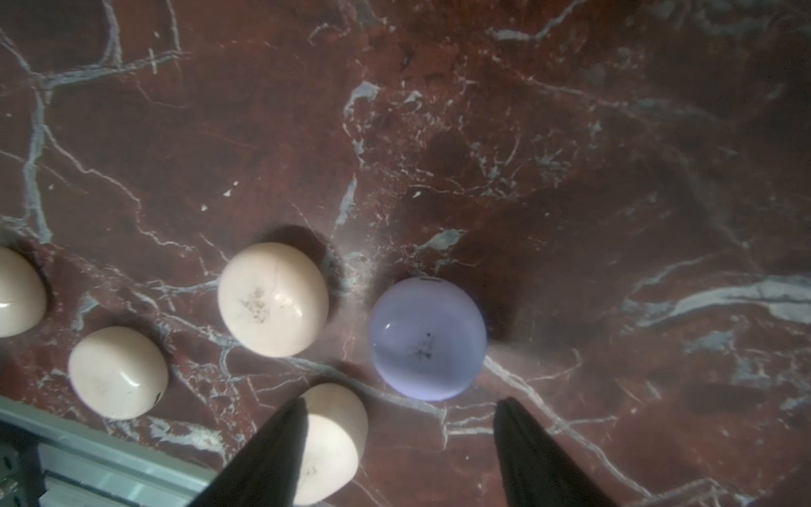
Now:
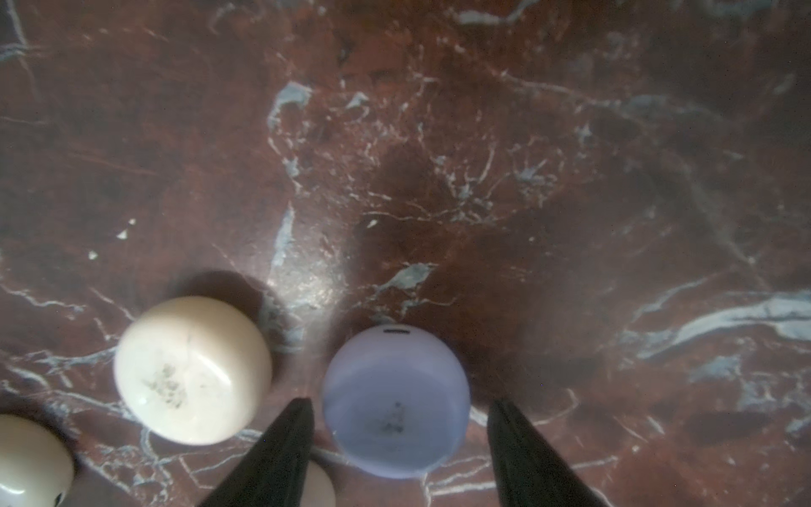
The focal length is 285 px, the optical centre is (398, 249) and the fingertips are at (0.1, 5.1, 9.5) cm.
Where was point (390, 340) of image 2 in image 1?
[425, 285]
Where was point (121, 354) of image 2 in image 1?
[225, 279]
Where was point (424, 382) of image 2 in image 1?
[450, 319]
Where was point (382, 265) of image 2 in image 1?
[422, 228]
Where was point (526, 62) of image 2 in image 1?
[549, 70]
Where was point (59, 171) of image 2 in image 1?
[190, 143]
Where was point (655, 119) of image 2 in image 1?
[657, 119]
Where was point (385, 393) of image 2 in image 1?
[419, 324]
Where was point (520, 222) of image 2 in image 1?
[538, 199]
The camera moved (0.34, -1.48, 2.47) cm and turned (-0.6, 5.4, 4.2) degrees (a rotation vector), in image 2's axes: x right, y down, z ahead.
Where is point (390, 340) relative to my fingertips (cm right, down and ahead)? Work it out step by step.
Match in image 1: (425, 285)
Lens distortion: small
Corrected for the turn = (425, 285) rotated by (0.6, -5.4, -4.2) degrees = (401, 281)
Parallax in y = 281 − 340 = -59 px
Pixels from centre = 281 − 249 = 32 px
Depth = (focal length × move down − pixels from centre × move ahead) / parallax = (285 × (-1.48) − 32 × 2.47) / (-59) = (-421.8 − 79.04) / (-59) = -500.84 / (-59) = 8.5 cm
Right of the camera ≈ -0.2 cm
Down from the camera ≈ 2.5 cm
Offset = (right, down, depth) − fingertips = (-0.2, 2.5, 8.5) − (0.1, 5.1, 9.5) = (-0.3, -2.6, -1.0) cm
Between the fingers? no
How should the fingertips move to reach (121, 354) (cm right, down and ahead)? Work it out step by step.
Match in image 1: (225, 279)
Lens distortion: small
Corrected for the turn = (225, 279) rotated by (0.6, -5.4, -4.2) degrees = (189, 292)
Parallax in x = 189 − 121 = 68 px
Pixels from centre = 189 − 398 = -209 px
Depth = (focal length × move right − pixels from centre × move ahead) / parallax = (285 × 0.34 − (-209) × 2.47) / 68 = (96.9 − (-516.23)) / 68 = 613.13 / 68 = 9.0 cm
Right of the camera ≈ -8.7 cm
Down from the camera ≈ 3.1 cm
Offset = (right, down, depth) − fingertips = (-8.7, 3.1, 9.0) − (0.1, 5.1, 9.5) = (-8.8, -2.0, -0.5) cm
Between the fingers? no
